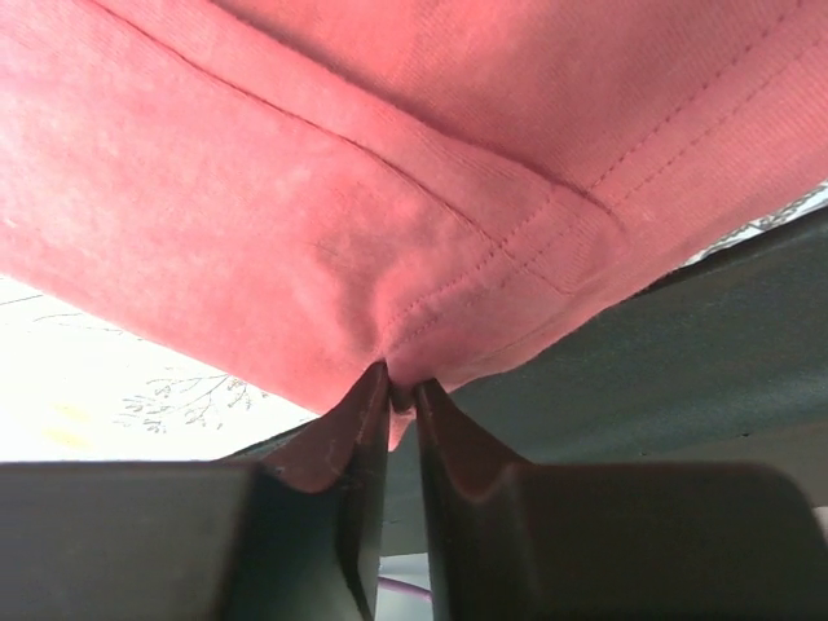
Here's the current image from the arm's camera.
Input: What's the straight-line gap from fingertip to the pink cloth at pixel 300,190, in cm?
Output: 6.5cm.
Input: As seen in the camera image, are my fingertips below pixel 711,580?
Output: No.
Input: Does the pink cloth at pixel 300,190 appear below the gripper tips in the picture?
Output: No.
